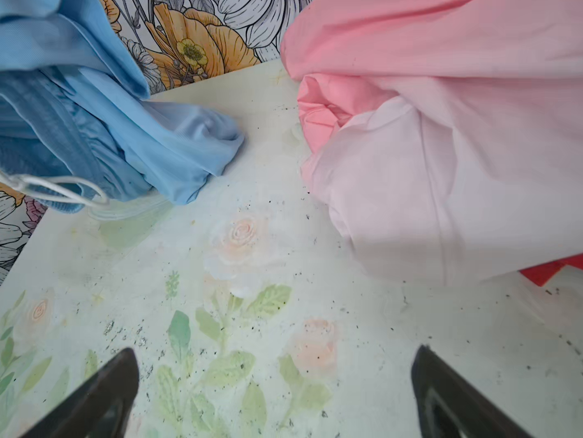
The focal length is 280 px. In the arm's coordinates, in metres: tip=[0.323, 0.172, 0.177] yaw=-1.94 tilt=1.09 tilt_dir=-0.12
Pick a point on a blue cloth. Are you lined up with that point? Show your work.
Blue cloth: pixel (14, 73)
Spot straight below the gripper: (362, 378)
Offset right in the picture ≈ -0.262 m
Offset up in the picture ≈ 0.246 m
Picture right, in the arm's axes = (cos(yaw), sin(yaw)) = (cos(-1.94), sin(-1.94)) = (-0.361, -0.933)
Picture up, in the arm's axes = (-sin(yaw), cos(yaw)) = (0.933, -0.361)
Move = offset right × picture right + offset up × picture up = -0.262 × (-0.361, -0.933) + 0.246 × (0.933, -0.361) = (0.324, 0.156) m
New position = tip + move = (0.323, 0.172) + (0.324, 0.156) = (0.647, 0.328) m
Length of the move = √(0.324² + 0.156²) = 0.360 m
Lined up (within 0.02 m)? 0.360 ≥ 0.02, so no
